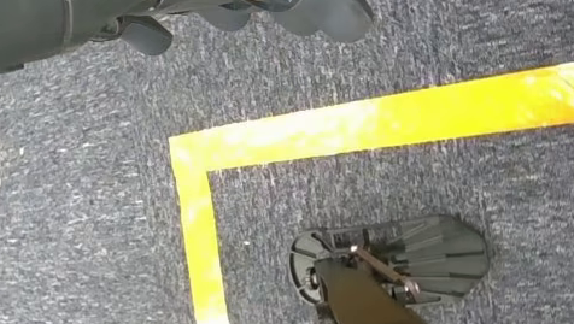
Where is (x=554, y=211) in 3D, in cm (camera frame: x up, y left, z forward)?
(-5.3, -28.1, 57.6)

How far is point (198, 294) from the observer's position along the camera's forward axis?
0.80m

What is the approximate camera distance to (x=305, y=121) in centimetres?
68.9

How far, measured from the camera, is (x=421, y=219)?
0.62 metres

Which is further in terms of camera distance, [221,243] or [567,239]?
[221,243]

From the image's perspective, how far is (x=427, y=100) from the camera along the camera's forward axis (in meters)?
0.62

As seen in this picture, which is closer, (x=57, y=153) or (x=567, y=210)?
(x=567, y=210)

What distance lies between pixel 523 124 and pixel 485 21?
119mm

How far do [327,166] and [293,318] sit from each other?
0.22m

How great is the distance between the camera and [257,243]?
2.428 feet

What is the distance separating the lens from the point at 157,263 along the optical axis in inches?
32.54

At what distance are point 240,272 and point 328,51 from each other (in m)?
0.34

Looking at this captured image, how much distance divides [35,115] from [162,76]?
0.31 meters

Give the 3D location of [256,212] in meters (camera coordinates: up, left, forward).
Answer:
(-0.072, 0.045, 0.737)

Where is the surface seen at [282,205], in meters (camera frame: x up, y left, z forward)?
(-0.060, 0.008, 0.715)

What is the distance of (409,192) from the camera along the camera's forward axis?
639mm

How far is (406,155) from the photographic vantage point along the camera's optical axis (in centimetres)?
63.6

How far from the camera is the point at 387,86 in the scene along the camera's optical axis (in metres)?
0.64

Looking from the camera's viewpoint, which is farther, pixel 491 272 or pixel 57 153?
pixel 57 153

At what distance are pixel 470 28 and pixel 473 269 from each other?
0.27m

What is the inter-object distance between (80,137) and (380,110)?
0.53 meters
